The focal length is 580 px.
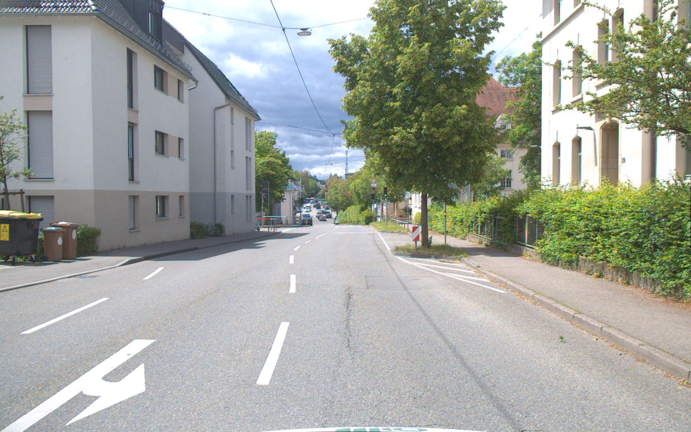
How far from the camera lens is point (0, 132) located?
20.4 meters

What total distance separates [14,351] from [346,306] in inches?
193

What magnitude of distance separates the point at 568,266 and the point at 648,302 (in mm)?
5538

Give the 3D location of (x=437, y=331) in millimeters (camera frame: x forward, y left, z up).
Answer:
(7771, -1147, -1519)

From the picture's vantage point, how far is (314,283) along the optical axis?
12486mm

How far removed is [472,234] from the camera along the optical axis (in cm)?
2735

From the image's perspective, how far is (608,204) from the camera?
482 inches

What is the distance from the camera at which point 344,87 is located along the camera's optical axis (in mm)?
22372

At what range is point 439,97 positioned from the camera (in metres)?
20.3

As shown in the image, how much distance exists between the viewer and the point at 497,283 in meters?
12.7

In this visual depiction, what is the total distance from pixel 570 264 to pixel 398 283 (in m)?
4.60

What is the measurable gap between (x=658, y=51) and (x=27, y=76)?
2011cm

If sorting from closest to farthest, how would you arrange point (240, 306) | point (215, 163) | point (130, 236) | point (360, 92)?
1. point (240, 306)
2. point (360, 92)
3. point (130, 236)
4. point (215, 163)

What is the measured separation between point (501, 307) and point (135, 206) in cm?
1892

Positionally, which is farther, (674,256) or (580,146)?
(580,146)

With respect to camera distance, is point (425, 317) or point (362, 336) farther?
point (425, 317)

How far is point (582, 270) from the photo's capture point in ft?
44.0

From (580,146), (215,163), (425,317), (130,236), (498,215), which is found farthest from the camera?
(215,163)

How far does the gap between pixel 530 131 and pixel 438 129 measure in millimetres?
29507

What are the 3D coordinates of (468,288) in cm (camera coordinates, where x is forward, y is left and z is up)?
(1183, -239, -148)

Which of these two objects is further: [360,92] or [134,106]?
[134,106]

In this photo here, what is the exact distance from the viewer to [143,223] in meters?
24.8

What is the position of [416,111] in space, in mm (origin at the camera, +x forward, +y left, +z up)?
(20136, -2253, 3331)
